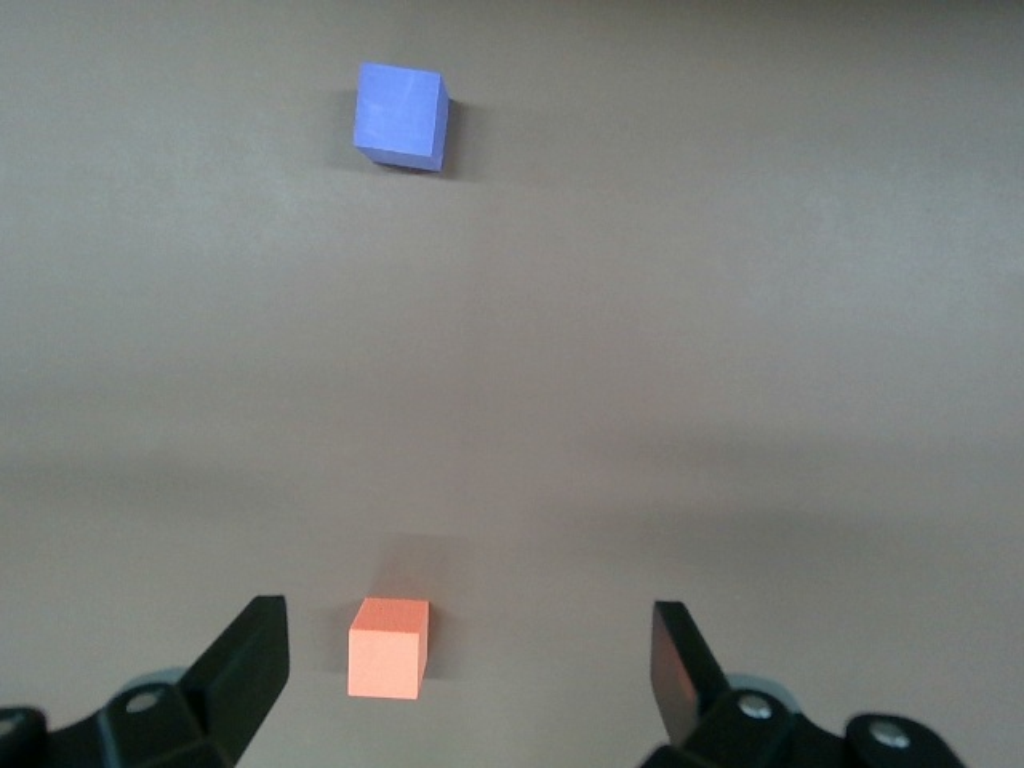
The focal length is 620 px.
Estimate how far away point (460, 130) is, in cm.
51.0
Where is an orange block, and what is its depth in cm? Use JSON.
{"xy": [389, 628], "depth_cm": 53.4}
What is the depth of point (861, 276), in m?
0.532
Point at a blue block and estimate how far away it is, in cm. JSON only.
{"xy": [400, 103], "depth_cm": 45.1}
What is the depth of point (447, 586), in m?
0.576
